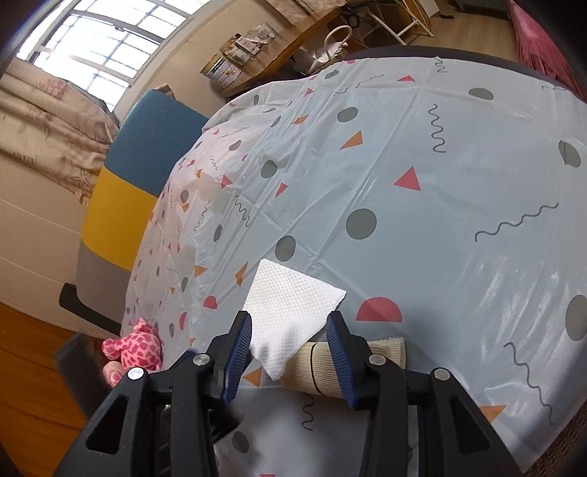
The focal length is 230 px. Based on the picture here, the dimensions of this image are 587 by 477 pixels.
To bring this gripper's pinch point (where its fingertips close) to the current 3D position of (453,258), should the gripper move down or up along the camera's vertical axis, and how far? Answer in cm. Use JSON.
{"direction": "up", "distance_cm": 3.5}

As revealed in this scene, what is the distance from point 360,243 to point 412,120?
15.2 centimetres

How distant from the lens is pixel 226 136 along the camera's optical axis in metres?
0.464

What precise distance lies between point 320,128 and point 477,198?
0.746 feet

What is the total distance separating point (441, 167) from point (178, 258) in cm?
50.7

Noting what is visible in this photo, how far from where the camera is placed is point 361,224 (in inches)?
7.76

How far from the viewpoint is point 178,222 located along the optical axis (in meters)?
0.473

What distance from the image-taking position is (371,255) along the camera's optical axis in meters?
0.181

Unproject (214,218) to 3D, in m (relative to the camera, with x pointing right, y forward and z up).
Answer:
(-0.135, 0.389, 0.069)

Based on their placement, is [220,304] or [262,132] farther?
[262,132]

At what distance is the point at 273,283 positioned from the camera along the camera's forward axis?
24.2cm

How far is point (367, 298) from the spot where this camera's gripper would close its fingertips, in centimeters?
7.6

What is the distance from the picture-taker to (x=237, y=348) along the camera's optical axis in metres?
0.088

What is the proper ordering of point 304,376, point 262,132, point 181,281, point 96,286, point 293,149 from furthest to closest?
1. point 96,286
2. point 181,281
3. point 262,132
4. point 293,149
5. point 304,376

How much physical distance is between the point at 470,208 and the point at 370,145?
131 mm

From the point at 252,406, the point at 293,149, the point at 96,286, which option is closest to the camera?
the point at 252,406

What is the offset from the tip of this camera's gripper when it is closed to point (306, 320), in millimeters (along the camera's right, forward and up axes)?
(15, 69, -22)

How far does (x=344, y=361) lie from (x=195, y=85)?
1.271 m

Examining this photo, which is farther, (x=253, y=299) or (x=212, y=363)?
(x=253, y=299)

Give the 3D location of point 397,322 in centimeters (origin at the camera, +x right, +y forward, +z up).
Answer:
(8.1, 14.8, -4.9)

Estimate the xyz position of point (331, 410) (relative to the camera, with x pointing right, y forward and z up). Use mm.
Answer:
(36, 156, -130)

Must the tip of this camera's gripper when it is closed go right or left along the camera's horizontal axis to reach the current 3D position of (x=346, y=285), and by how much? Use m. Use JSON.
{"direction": "right", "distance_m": 0.049}

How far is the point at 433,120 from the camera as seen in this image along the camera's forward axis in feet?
0.535

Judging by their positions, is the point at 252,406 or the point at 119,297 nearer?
the point at 252,406

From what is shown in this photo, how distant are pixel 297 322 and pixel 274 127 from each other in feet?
1.099

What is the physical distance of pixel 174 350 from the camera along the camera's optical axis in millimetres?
371

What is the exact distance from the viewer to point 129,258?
0.830 m
